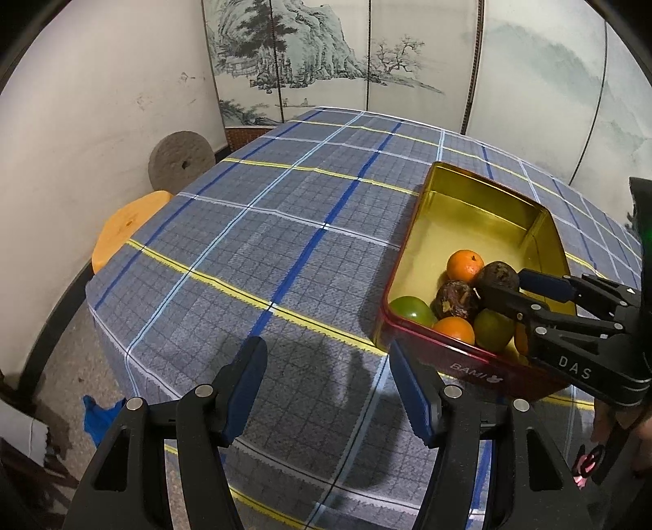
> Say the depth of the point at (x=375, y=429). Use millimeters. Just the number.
144
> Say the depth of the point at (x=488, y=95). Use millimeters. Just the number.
548
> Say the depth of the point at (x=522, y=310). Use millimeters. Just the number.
125
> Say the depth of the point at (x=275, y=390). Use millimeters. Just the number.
163
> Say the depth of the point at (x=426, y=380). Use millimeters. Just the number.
81
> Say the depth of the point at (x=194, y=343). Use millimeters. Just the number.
184
